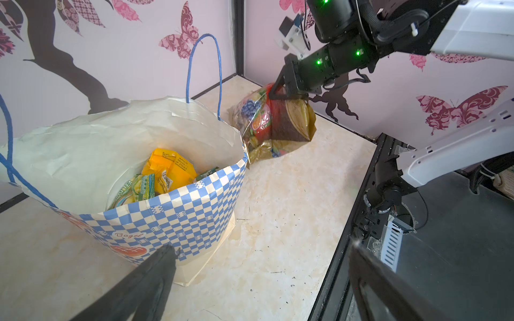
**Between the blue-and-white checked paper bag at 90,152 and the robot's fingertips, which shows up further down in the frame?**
the robot's fingertips

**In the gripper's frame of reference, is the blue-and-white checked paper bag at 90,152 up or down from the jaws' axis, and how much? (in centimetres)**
down: 6.7

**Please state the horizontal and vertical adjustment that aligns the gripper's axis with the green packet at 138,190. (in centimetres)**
left: 27.4; down: 16.5

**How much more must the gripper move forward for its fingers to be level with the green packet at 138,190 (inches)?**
10.5

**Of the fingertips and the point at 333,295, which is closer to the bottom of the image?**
the point at 333,295

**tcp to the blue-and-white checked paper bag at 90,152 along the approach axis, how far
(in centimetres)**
25.0

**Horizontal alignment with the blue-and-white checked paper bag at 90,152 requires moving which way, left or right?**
left

